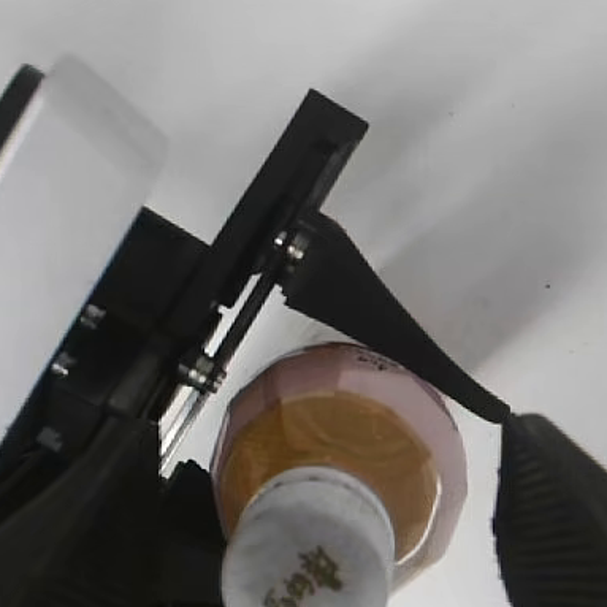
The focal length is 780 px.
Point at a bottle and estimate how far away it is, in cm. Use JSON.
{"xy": [368, 517], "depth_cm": 13.7}
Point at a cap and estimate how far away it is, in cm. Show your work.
Pixel: (308, 568)
Edges: (231, 543), (388, 590)
Span in pixels = √((388 - 231)² + (590 - 543)²) = 164 px
Real span ≈ 2.8 cm
Distance from the camera = focal length · real span / span in pixels = 780 · 2.8 / 164 = 13.3 cm
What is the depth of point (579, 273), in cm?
33.5
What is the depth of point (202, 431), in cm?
36.8
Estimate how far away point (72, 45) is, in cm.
35.6
